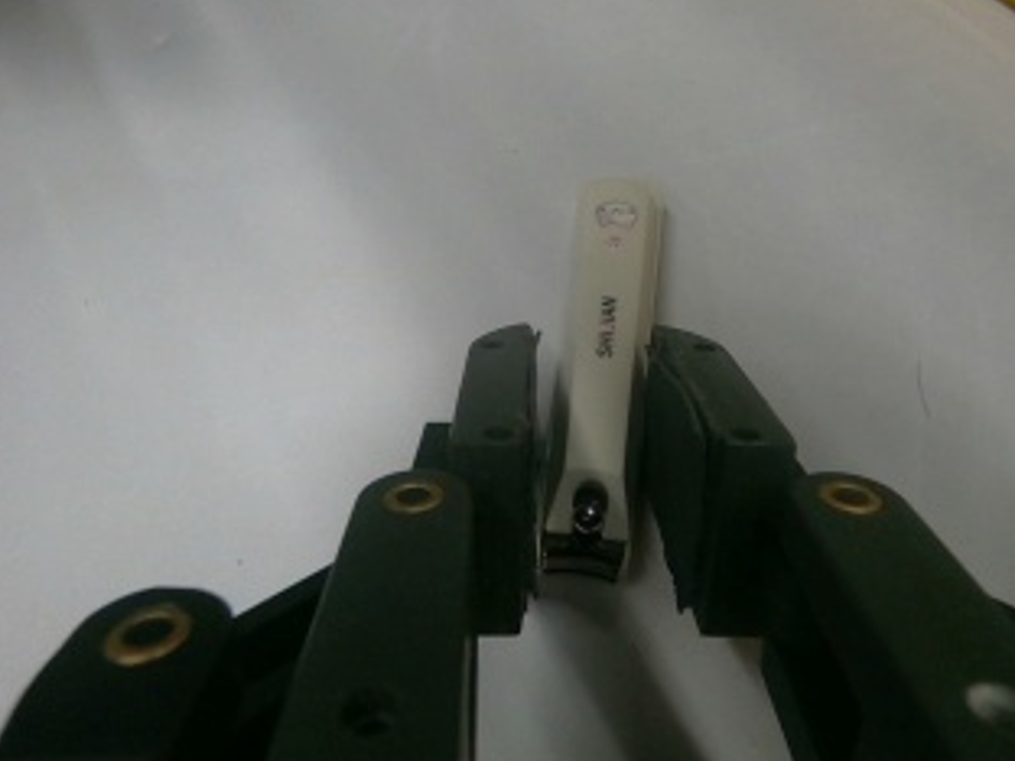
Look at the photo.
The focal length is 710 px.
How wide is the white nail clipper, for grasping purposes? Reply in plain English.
Just about 1.1 cm.
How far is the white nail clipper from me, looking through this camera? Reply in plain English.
9.3 cm or so.
